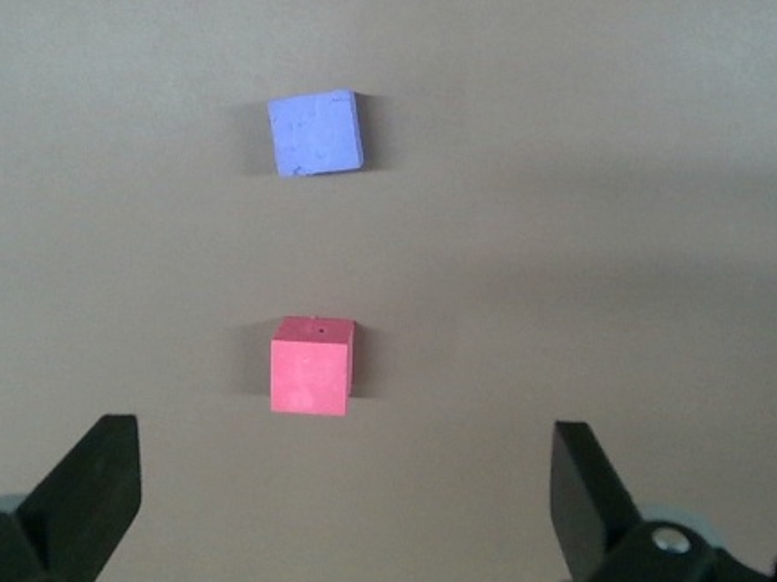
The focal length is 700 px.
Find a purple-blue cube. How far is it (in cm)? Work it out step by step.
Pixel: (315, 125)
Opposite edges: (274, 139), (358, 128)
Size in pixels = √((358 − 274)² + (139 − 128)²) = 85 px
Real size ≈ 6.3 cm
Distance from the camera = focal length × real size ÷ size in pixels = 700 × 6.3 ÷ 85 = 51.9 cm
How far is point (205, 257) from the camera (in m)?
0.60
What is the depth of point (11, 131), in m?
0.58
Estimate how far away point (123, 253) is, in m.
0.60
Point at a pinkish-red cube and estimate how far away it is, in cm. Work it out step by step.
Pixel: (309, 346)
Opposite edges: (309, 412), (313, 318)
Size in pixels = √((313 − 309)² + (412 − 318)²) = 94 px
Real size ≈ 7.6 cm
Distance from the camera = focal length × real size ÷ size in pixels = 700 × 7.6 ÷ 94 = 56.6 cm
